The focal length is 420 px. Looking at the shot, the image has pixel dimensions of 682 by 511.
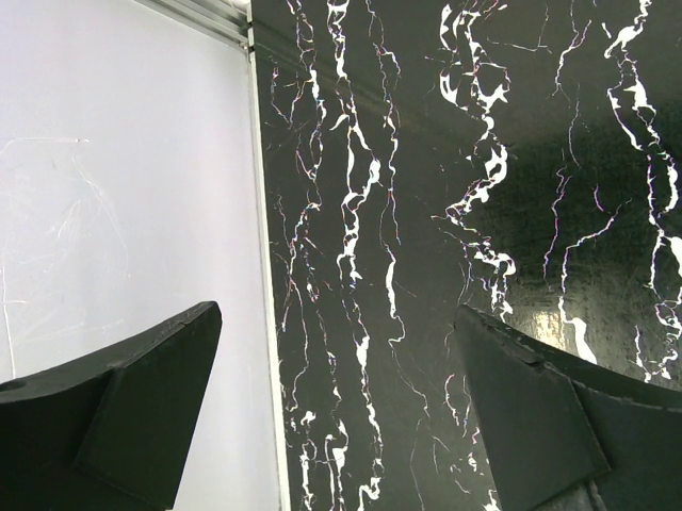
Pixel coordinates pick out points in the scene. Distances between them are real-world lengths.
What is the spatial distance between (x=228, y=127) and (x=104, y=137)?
0.489ft

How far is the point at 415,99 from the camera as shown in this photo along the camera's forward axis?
0.344 meters

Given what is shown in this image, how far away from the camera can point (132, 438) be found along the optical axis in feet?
0.292

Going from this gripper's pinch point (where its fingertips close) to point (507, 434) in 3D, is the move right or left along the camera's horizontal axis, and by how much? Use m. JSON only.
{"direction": "right", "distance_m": 0.044}

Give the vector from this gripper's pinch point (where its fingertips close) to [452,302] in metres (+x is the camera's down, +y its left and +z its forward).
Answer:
(0.015, -0.088, 0.178)

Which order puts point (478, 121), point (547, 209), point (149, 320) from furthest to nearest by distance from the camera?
point (149, 320) → point (478, 121) → point (547, 209)

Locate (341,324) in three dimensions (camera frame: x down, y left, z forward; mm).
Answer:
(61, 1, 393)

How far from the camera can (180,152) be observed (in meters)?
0.444

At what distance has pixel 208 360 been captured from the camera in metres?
0.138

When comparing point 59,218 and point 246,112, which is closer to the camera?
point 59,218

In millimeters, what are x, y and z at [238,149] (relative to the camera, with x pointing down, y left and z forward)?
(-134, 127, 504)

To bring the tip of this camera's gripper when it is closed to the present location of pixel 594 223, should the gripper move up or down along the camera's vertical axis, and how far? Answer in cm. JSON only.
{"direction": "up", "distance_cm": 4.3}

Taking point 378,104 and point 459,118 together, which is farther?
point 378,104

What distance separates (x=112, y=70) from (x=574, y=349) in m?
0.460

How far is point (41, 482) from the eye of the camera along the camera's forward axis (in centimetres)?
6.5

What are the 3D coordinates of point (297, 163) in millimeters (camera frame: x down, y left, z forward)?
(-98, 46, 424)

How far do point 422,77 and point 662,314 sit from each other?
0.240m

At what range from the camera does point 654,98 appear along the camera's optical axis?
247 millimetres

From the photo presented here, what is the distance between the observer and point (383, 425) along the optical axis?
367 millimetres

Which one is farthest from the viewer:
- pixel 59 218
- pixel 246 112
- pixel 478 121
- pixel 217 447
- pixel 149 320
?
pixel 246 112

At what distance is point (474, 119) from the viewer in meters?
0.314

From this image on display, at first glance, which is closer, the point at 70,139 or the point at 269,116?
the point at 70,139

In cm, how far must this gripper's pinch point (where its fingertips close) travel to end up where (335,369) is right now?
26.4

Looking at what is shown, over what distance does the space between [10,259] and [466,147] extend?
36.3cm

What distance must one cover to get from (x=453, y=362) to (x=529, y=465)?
0.241 meters

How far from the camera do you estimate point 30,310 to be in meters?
0.326

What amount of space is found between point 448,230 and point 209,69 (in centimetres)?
34.6
